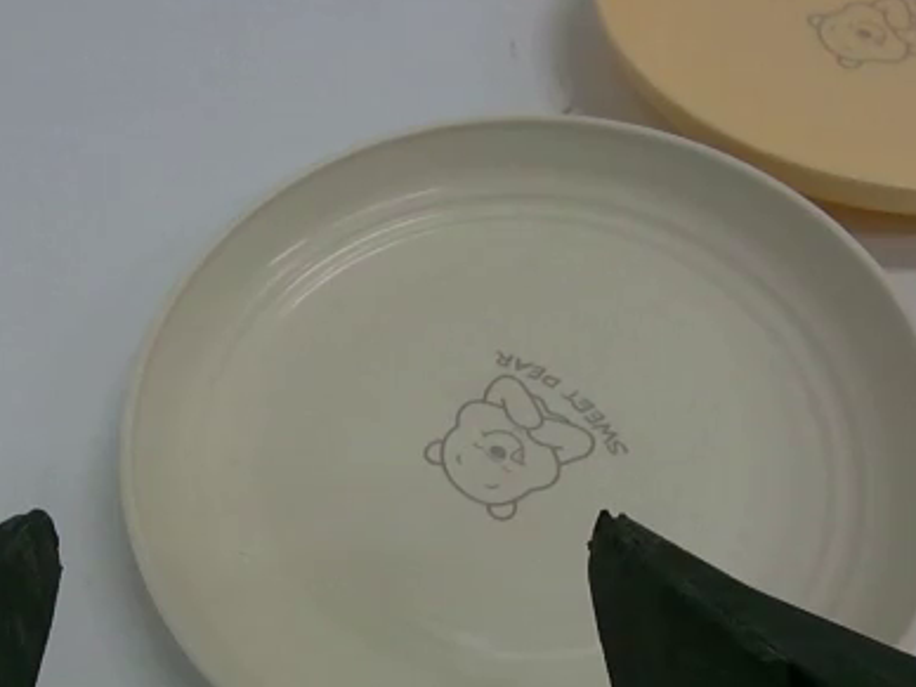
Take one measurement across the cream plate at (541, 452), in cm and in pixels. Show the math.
Actual span ≈ 19.4 cm
Opposite edges: (200, 667), (857, 248)
Span in pixels = √((857 - 200)² + (667 - 248)²) = 779 px
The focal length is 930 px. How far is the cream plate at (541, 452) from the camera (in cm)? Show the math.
Depth = focal length × actual span / span in pixels = 930 × 19.4 / 779 = 23.2 cm
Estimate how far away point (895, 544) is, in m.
0.206
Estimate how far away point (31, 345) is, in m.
0.282
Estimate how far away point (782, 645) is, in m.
0.091
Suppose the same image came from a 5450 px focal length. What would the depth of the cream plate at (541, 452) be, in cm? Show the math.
Depth = focal length × actual span / span in pixels = 5450 × 19.4 / 779 = 135.7 cm
